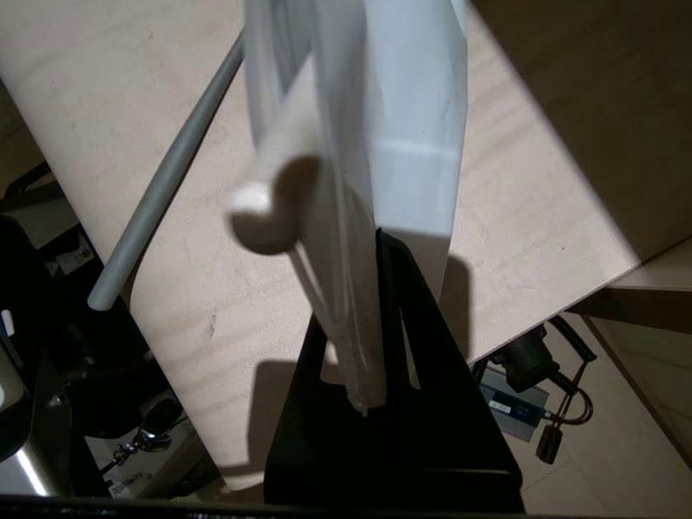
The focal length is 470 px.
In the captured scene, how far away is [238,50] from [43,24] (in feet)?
0.318

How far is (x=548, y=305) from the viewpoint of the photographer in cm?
19.9

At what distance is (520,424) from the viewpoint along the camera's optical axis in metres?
0.929

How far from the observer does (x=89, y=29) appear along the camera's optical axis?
8.33 inches

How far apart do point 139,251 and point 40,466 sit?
0.206 meters

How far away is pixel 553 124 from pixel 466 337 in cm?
9.8

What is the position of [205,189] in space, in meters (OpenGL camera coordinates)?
(-0.063, 0.031, -0.207)

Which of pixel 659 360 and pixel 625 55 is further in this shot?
pixel 659 360

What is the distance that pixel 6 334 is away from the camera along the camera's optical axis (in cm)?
33.1

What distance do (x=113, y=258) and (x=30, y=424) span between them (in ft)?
0.653

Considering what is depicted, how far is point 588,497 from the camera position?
3.208 feet

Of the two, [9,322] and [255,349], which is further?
[9,322]

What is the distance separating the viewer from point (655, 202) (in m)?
0.198

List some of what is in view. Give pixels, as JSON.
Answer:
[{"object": "bag", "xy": [398, 108]}]

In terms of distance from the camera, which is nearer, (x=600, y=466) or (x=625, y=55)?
(x=625, y=55)

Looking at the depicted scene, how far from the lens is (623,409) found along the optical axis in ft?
3.201

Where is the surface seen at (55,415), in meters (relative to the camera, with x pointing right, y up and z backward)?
(-0.217, -0.116, -0.338)

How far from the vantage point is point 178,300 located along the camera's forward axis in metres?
0.207
